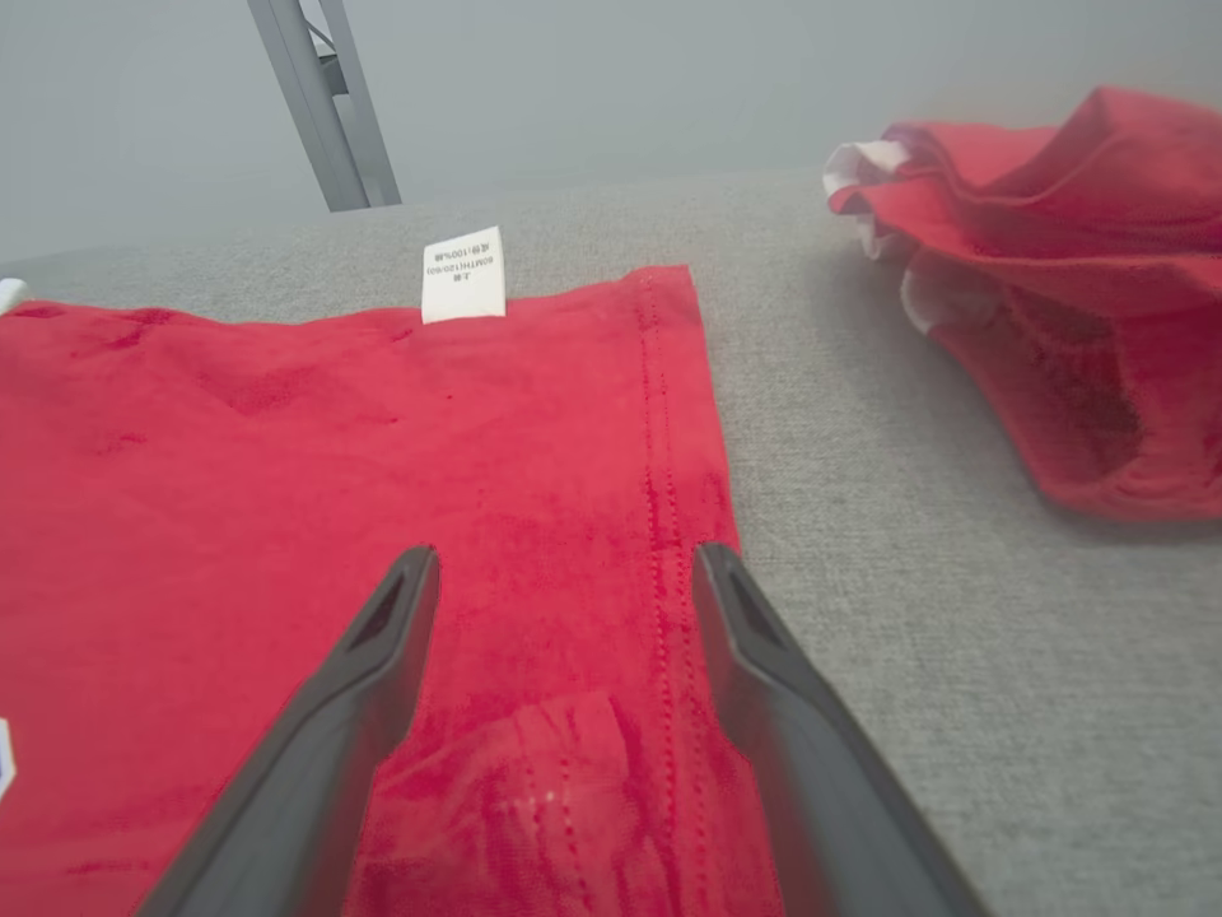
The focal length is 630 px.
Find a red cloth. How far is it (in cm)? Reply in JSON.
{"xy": [1158, 231], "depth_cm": 9.8}
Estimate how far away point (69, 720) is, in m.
0.123
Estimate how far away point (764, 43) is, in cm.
48.4
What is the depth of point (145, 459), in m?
0.173
